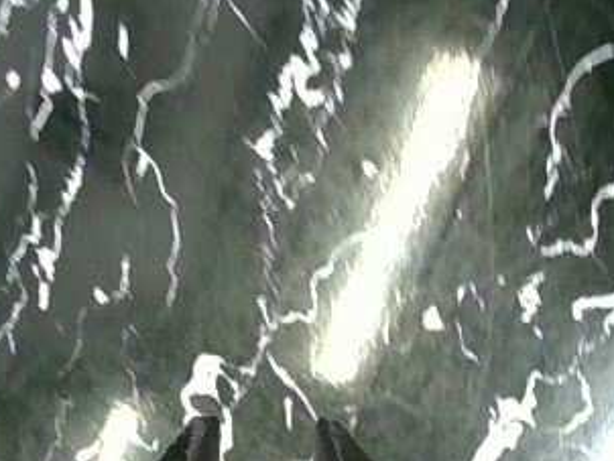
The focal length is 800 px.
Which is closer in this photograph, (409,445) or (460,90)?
(460,90)

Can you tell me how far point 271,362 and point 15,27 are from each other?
0.528ft

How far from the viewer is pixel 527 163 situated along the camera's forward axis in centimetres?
21.9

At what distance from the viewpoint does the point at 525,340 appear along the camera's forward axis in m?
0.226

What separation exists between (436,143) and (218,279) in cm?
9.1

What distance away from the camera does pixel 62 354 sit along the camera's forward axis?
1.067 ft

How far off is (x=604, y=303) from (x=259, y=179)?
4.44 inches

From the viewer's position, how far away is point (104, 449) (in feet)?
1.055

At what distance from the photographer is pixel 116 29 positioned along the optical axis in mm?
283

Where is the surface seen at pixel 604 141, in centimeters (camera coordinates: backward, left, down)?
(-20.9, -7.5, -2.2)

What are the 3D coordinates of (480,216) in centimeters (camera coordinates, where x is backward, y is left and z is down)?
(-22.8, -4.9, -0.3)

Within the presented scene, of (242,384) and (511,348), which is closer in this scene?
(511,348)

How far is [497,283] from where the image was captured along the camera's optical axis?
22.8cm

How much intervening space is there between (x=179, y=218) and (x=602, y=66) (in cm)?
14.5

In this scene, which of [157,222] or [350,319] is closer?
[350,319]

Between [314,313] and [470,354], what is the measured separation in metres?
0.053

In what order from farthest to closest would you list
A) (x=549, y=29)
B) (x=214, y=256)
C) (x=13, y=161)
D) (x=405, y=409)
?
1. (x=13, y=161)
2. (x=214, y=256)
3. (x=405, y=409)
4. (x=549, y=29)

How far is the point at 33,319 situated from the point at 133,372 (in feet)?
0.185

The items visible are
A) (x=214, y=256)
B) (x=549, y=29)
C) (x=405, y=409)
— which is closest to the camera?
(x=549, y=29)

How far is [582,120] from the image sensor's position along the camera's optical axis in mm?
211

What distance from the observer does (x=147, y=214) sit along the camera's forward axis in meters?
0.289

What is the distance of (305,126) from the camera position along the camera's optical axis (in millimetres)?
251

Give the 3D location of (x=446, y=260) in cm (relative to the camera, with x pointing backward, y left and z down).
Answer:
(-23.5, -4.0, 0.9)
